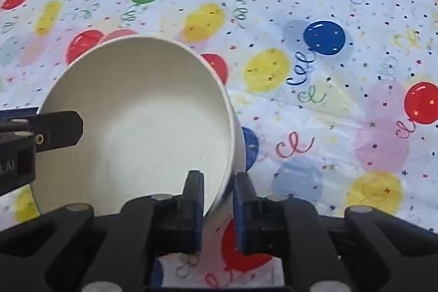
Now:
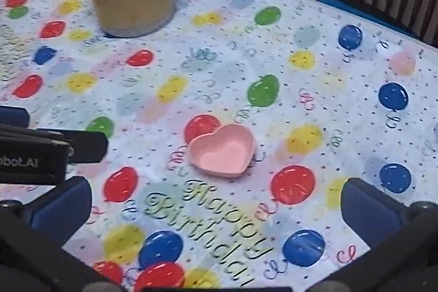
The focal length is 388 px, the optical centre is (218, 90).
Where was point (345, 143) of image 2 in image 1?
[252, 13]
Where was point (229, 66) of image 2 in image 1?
out of view
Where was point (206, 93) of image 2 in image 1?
[83, 8]
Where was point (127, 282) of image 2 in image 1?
hidden
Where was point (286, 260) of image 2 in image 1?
hidden
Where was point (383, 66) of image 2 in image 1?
out of view
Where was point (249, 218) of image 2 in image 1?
hidden
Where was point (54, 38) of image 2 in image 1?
out of view
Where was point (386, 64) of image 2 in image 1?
out of view
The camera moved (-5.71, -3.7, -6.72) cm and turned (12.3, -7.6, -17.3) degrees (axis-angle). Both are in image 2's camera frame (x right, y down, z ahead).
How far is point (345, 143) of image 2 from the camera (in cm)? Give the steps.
Match in image 1: (252, 13)
Lens distortion: too large to triangulate
Estimated depth ≈ 42.3 cm
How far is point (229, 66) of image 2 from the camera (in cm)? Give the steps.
Match in image 1: out of view, so can't triangulate
Estimated depth ≈ 54.0 cm
